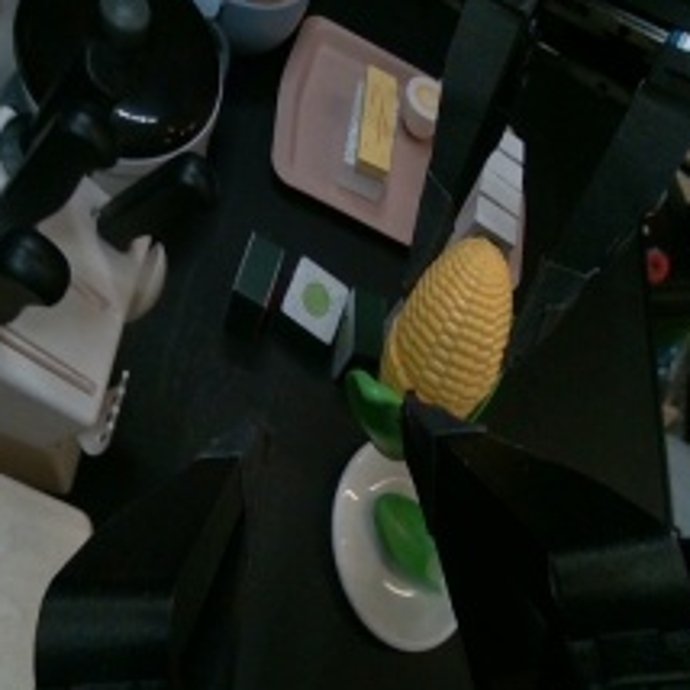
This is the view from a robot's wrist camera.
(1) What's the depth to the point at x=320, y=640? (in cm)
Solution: 28.6
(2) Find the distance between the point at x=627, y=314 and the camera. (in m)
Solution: 0.466
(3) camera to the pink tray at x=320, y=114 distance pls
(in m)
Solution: 0.409
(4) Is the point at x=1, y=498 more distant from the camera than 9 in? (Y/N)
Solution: N
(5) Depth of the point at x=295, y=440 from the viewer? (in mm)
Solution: 316
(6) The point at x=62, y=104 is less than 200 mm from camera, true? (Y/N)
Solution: Y
